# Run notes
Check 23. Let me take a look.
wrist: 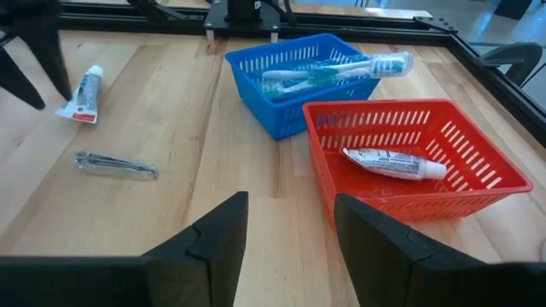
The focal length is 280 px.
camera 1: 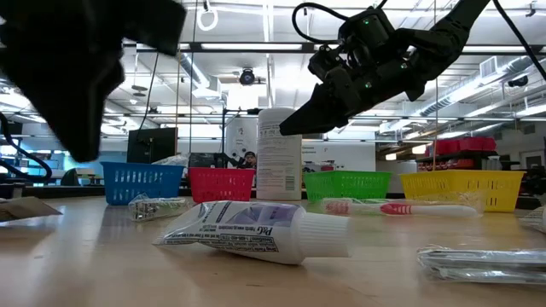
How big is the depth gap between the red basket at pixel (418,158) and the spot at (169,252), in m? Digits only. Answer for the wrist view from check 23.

0.198

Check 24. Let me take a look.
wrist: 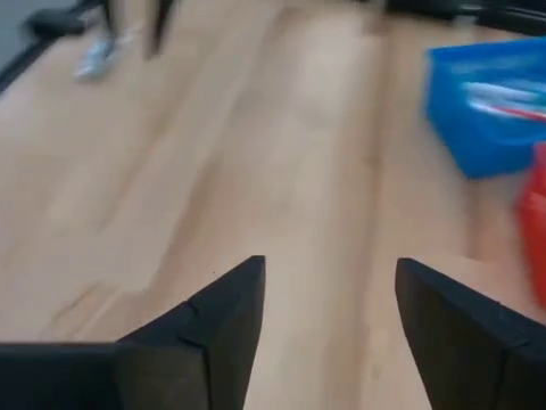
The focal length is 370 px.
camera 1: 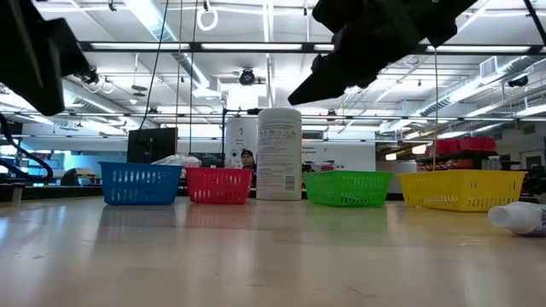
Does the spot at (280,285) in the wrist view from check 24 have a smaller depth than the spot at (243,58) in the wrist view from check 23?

yes

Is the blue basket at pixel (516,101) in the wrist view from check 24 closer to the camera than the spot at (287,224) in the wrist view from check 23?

no

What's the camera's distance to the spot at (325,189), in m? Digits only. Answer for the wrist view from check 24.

0.291

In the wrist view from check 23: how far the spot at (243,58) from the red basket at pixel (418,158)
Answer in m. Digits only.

0.215

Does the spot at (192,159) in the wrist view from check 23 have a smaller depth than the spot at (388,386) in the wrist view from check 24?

no

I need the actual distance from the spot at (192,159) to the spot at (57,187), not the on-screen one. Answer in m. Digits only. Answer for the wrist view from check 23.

0.120

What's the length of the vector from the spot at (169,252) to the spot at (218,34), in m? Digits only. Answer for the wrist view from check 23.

0.465

